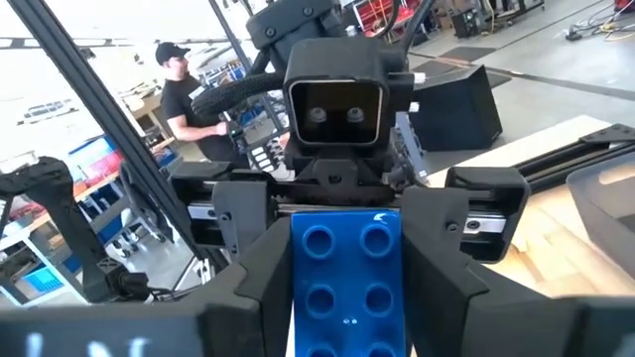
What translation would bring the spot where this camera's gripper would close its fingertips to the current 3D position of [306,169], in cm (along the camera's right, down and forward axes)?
(-1.7, -2.3, 7.5)

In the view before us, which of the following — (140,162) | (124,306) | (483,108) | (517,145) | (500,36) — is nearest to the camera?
(124,306)

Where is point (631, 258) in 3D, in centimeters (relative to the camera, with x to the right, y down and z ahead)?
(31.8, 8.3, 32.0)

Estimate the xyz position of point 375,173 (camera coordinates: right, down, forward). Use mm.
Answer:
(33, -2, 183)

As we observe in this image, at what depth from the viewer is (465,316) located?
2.41 inches

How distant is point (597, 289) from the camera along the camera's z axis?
34.1 centimetres

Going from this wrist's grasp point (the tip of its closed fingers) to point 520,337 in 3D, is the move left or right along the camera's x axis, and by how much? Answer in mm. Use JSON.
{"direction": "right", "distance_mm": 20}

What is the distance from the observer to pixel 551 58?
3.357 m

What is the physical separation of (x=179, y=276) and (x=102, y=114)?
2.631 metres

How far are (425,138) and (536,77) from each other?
1561mm

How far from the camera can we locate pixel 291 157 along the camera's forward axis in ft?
0.603

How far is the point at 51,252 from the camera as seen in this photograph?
2682mm

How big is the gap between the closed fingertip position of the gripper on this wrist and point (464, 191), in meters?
0.075

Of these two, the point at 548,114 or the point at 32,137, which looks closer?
the point at 548,114

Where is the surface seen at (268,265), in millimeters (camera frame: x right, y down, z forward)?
(-11, 19, 69)

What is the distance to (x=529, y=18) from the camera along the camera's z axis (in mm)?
5068

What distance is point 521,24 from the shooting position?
4939 millimetres

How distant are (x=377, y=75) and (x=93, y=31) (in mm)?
4807

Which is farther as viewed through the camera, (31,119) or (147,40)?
(147,40)

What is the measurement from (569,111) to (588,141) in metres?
2.394

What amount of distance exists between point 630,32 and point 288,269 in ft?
14.599

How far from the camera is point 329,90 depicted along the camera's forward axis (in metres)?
0.155

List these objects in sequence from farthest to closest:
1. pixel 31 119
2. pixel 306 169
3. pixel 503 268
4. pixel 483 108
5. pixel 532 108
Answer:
1. pixel 31 119
2. pixel 532 108
3. pixel 483 108
4. pixel 503 268
5. pixel 306 169

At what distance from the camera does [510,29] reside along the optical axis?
16.279ft

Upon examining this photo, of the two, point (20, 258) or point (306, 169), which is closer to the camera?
point (306, 169)

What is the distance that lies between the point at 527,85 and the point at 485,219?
3.689m

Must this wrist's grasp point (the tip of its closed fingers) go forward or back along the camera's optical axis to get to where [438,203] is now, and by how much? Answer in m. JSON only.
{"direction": "forward", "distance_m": 0.041}
